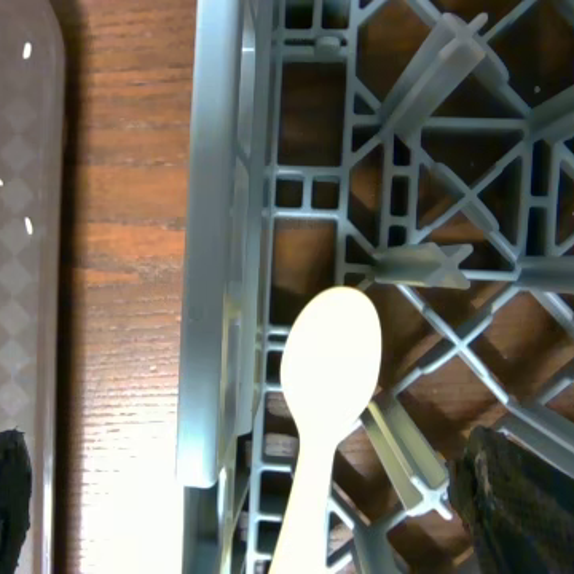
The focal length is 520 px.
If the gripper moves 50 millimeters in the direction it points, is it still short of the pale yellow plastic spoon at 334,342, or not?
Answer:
yes
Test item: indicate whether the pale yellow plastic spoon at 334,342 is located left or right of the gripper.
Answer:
right
